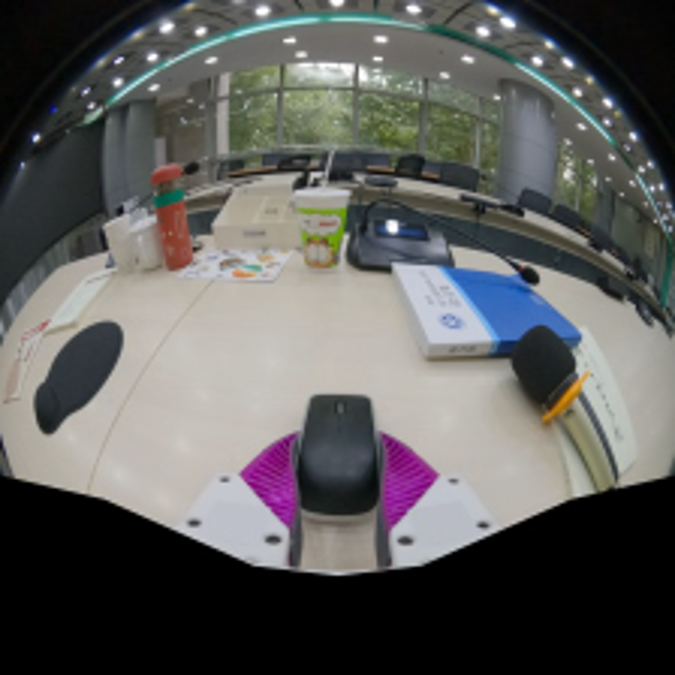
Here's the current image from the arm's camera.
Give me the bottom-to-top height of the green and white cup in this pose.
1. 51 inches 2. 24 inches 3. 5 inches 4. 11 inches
3. 5 inches
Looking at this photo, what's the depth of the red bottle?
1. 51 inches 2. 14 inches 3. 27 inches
2. 14 inches
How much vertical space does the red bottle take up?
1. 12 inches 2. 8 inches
2. 8 inches
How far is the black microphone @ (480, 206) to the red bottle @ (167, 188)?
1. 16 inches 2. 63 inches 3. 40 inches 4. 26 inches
2. 63 inches
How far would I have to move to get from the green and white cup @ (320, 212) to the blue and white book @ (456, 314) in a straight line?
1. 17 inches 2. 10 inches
2. 10 inches
